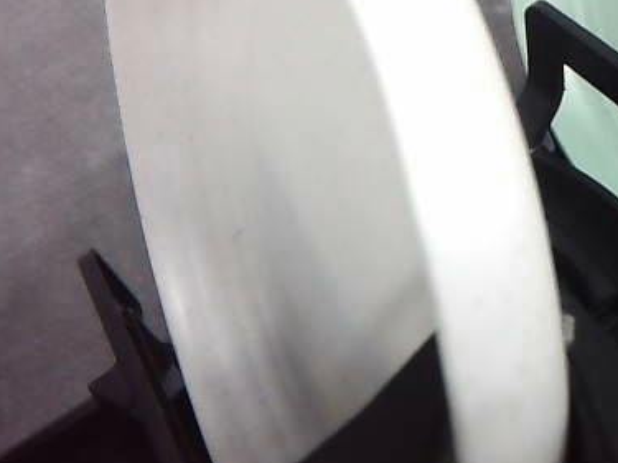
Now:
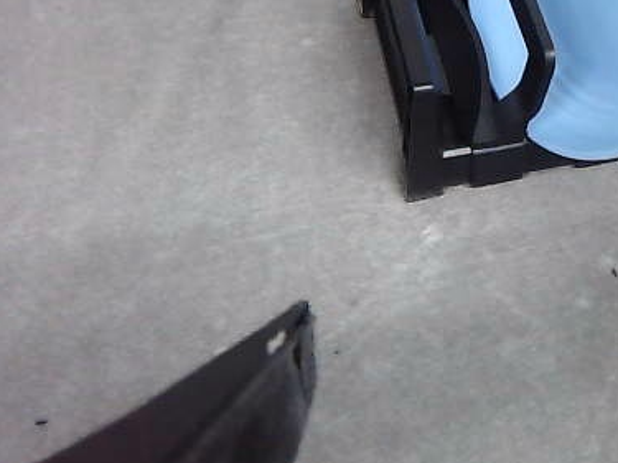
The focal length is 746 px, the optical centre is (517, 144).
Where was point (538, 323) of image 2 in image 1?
out of view
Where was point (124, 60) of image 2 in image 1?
out of view
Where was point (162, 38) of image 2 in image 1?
out of view
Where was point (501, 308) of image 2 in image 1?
out of view
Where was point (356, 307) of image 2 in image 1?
out of view
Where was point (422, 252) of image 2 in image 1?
out of view
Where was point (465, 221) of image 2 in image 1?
out of view
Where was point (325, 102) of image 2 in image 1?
out of view
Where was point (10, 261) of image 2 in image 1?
out of view
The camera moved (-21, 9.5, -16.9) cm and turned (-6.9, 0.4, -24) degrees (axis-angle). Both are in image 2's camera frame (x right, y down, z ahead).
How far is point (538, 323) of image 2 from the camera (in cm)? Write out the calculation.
Match in image 1: out of view, so can't triangulate
Depth by eye ≈ 30.6 cm
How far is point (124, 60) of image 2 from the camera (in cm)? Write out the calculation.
Match in image 1: out of view, so can't triangulate
Depth by eye ≈ 34.5 cm
